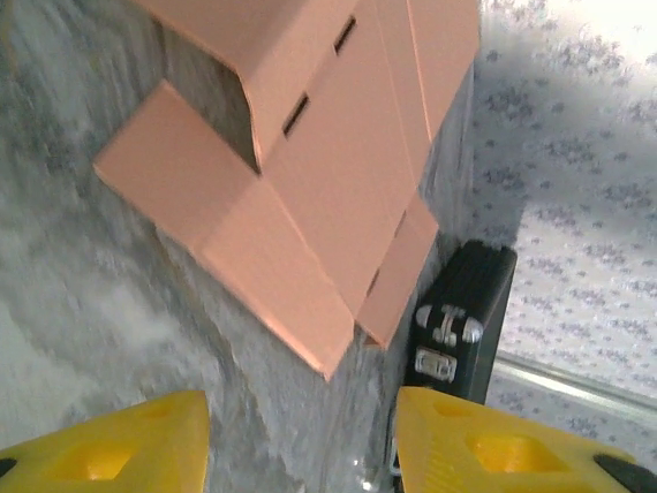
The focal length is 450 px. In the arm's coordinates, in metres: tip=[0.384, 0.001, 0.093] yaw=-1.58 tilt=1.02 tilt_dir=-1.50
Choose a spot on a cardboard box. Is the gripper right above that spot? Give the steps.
Cardboard box: pixel (350, 59)
Going straight down, the gripper lands at: (75, 312)
Error right in the picture ~ 0.128 m
Error up in the picture ~ 0.069 m
Picture right, in the arm's axes = (cos(yaw), sin(yaw)) = (cos(-1.58), sin(-1.58)) = (-0.009, -1.000)
Picture up, in the arm's axes = (-sin(yaw), cos(yaw)) = (1.000, -0.009)
Move = error right * picture right + error up * picture up = 0.128 * (-0.009, -1.000) + 0.069 * (1.000, -0.009) = (0.068, -0.129) m
New position = tip + move = (0.384, 0.001) + (0.068, -0.129) = (0.452, -0.128) m
Length of the move = sqrt(0.068**2 + (-0.129)**2) = 0.146 m
Lined up (within 0.02 m)? 0.146 >= 0.02, so no
